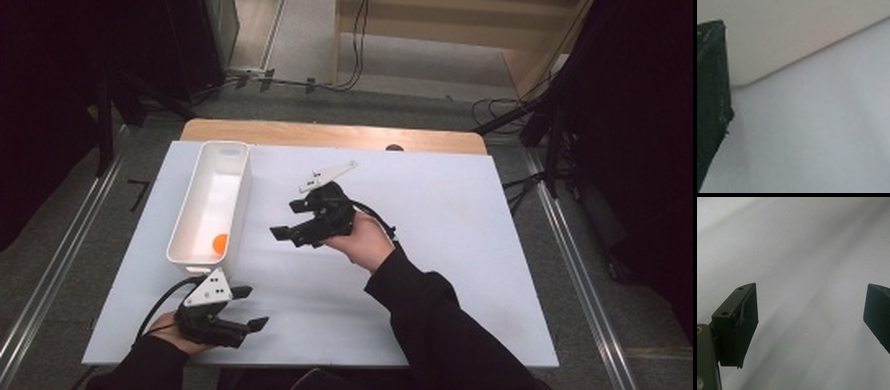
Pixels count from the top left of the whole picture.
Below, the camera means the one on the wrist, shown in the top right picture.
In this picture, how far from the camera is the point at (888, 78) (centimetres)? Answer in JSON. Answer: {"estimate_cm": 23.9}
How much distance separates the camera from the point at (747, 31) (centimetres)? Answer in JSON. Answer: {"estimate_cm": 21.6}
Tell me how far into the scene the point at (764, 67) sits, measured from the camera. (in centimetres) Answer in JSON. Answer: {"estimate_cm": 24.8}
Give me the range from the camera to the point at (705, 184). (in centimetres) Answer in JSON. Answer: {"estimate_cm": 24.2}
